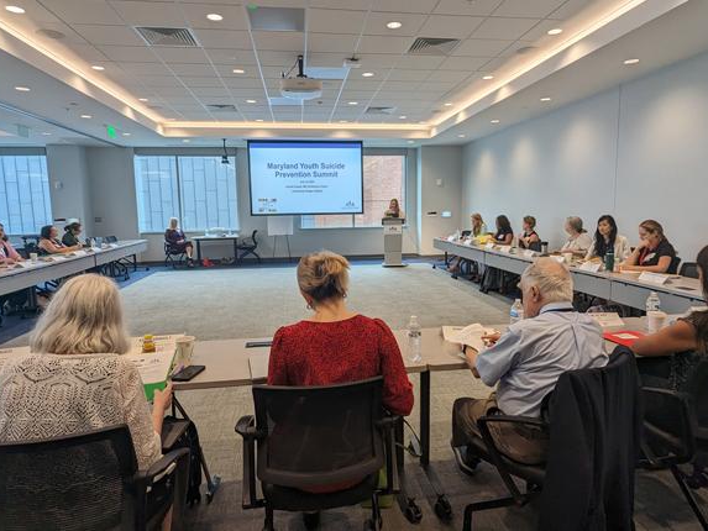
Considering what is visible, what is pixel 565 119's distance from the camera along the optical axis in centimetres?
697

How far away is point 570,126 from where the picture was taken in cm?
686

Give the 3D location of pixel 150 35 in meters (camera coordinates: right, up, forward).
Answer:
(-2.00, 2.26, 4.52)

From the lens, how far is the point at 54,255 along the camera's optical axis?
6.59 metres

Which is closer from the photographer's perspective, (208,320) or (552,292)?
(552,292)

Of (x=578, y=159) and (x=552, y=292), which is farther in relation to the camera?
(x=578, y=159)

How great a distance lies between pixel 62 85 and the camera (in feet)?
17.8

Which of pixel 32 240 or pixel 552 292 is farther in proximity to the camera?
pixel 32 240

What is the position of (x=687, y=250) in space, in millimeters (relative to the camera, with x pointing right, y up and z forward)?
(3676, 171, 4929)

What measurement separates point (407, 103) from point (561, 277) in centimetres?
657

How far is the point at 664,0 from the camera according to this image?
3507mm

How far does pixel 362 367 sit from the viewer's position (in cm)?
156

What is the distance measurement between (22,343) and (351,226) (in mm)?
7851

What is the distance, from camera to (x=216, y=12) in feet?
13.2

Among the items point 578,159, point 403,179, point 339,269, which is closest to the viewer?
point 339,269

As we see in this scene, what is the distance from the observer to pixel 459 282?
8112 mm

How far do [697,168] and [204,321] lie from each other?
5.81 m

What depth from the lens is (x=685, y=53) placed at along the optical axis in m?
4.57

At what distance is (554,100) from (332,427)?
6536mm

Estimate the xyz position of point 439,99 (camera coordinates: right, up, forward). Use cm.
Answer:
(140, 273, 745)

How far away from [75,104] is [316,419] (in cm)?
674

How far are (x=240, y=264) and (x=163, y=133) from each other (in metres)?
3.30

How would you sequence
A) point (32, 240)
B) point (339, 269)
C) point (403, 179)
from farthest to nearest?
point (403, 179), point (32, 240), point (339, 269)
